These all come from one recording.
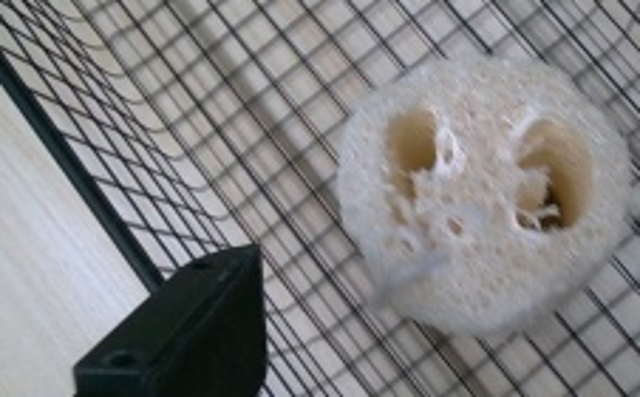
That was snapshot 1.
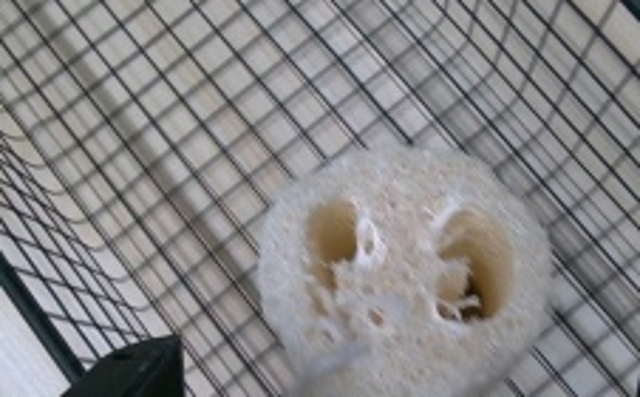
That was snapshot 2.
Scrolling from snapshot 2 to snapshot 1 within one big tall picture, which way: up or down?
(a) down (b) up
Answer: a
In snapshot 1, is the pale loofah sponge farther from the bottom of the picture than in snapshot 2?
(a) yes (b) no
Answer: a
